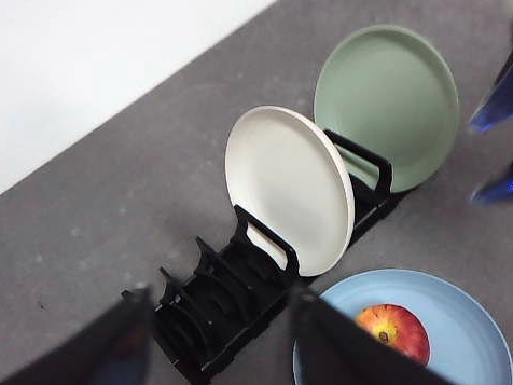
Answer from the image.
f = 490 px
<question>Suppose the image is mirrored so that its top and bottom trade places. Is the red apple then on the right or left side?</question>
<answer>right</answer>
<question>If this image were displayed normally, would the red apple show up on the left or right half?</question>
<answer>right</answer>
